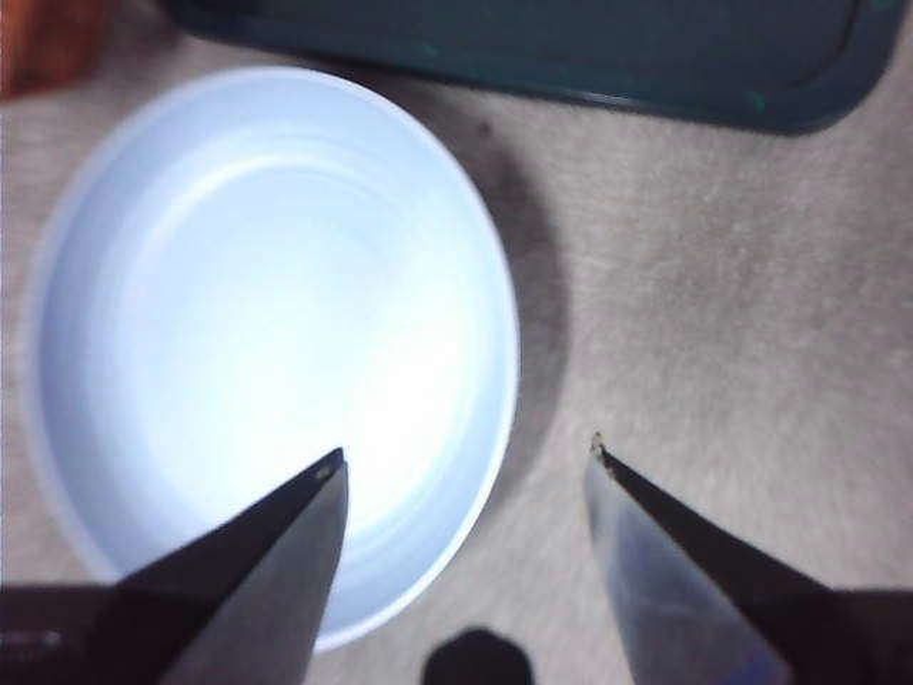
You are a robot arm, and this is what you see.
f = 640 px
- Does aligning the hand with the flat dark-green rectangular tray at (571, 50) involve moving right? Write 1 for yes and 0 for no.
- 1
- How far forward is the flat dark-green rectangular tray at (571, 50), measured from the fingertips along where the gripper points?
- about 12.9 centimeters
